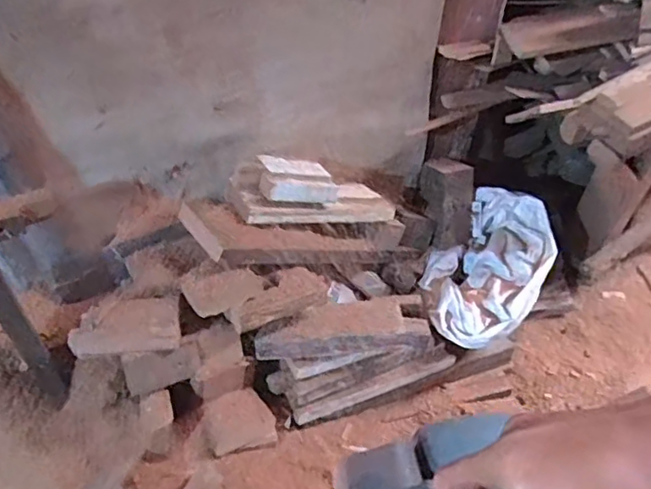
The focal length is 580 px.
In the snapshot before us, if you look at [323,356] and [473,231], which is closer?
[323,356]

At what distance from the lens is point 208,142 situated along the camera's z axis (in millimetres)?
1175

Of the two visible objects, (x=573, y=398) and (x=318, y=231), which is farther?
(x=573, y=398)

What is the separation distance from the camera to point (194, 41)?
99.9 cm

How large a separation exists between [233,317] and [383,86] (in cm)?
57.0

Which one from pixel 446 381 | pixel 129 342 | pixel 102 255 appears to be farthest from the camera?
pixel 446 381

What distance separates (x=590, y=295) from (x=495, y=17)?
0.792m

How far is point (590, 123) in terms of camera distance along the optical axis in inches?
46.49

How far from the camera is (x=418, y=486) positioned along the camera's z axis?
345 millimetres

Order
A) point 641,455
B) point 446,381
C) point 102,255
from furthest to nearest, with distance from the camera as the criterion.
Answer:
point 446,381, point 102,255, point 641,455

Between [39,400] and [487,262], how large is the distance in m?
1.001

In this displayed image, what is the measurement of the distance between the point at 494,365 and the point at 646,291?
52.7cm

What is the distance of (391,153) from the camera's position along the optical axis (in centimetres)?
135.4

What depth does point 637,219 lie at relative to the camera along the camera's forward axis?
1444 millimetres

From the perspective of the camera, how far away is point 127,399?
1155 mm

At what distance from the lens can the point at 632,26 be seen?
1.250m

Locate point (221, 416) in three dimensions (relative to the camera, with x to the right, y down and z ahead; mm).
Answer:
(-210, 349, 1174)

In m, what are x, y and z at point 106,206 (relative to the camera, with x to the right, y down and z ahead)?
(-0.431, -0.076, 1.137)

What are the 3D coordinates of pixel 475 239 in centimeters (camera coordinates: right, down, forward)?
(37.7, -1.2, 145.3)

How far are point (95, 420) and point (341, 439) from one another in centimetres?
52.1

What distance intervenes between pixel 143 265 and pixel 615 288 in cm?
125.2

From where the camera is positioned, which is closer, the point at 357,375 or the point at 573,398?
the point at 357,375

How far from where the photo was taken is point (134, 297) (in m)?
1.103
